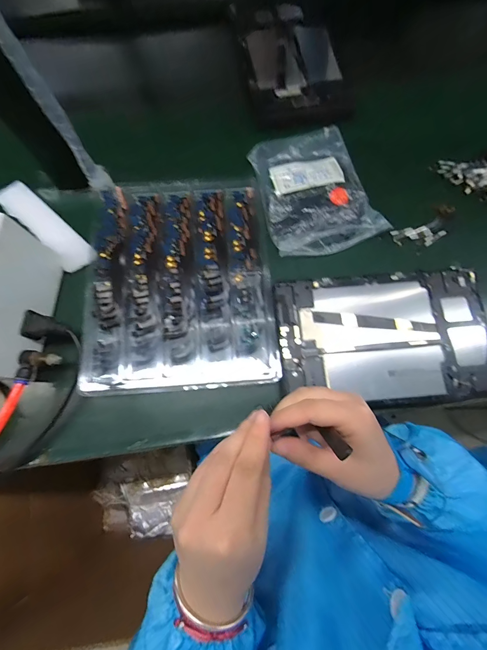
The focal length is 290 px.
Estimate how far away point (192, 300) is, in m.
0.354
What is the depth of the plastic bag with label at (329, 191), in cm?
38.6
